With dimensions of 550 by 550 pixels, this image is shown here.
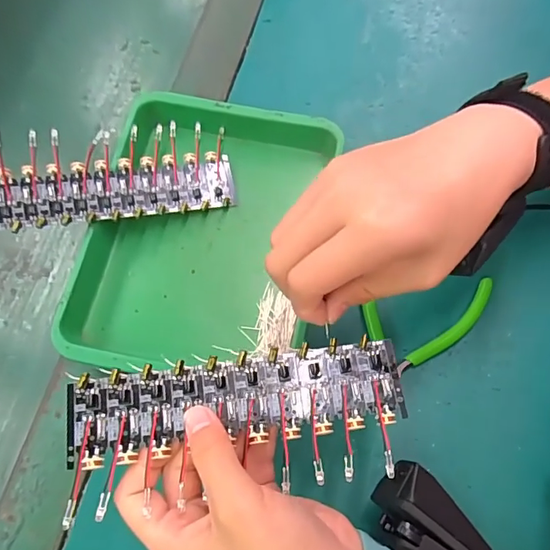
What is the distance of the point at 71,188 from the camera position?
341 millimetres

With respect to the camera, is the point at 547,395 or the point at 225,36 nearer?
the point at 547,395

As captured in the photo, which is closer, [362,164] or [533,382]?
[362,164]

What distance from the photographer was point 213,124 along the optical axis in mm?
381

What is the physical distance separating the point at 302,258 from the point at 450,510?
15.7 centimetres

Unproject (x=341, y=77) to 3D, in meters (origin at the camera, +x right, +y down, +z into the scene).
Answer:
(0.057, -0.160, 0.408)

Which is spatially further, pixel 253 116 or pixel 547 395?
pixel 253 116

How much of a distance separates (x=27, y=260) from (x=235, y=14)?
280 mm

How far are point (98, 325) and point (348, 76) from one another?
28.4cm

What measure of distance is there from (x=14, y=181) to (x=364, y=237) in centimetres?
26.1

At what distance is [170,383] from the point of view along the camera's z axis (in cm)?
22.8

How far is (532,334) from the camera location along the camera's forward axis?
0.311m

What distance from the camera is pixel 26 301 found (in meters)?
0.359

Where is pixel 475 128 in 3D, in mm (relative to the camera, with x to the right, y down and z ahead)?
(97, -68, 228)

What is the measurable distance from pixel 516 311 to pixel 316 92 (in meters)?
0.235

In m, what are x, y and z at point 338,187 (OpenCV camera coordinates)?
(0.028, -0.036, 0.205)

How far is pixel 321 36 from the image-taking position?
0.427 m

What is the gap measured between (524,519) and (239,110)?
1.131 ft

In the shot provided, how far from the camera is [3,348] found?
34.4 cm

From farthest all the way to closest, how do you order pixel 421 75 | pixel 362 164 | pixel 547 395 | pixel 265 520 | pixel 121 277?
pixel 421 75
pixel 121 277
pixel 547 395
pixel 362 164
pixel 265 520

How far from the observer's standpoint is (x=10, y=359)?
1.113ft

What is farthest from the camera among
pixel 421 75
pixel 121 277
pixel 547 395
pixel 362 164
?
pixel 421 75

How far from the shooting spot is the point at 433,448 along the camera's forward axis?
0.284 metres
